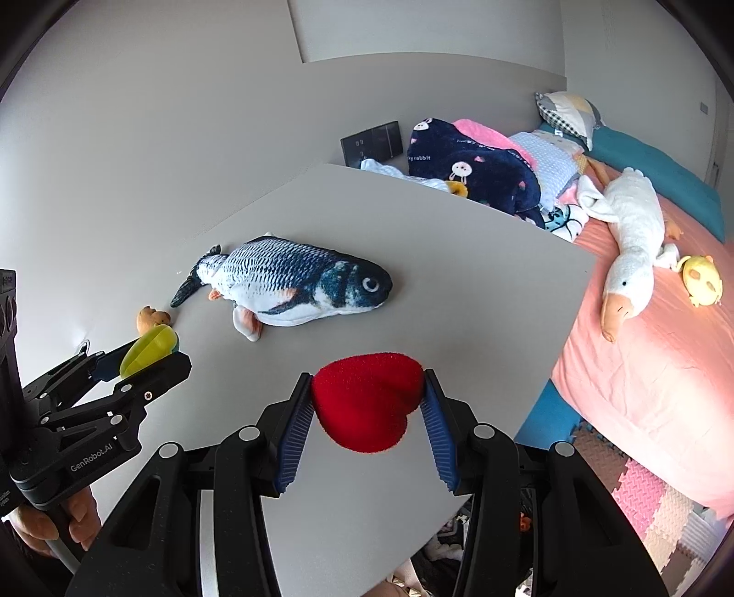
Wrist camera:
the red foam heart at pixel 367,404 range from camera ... 96 millimetres.
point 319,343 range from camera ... 227 millimetres.
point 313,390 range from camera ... 105 millimetres.
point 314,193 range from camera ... 416 millimetres.
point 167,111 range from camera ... 253 millimetres.
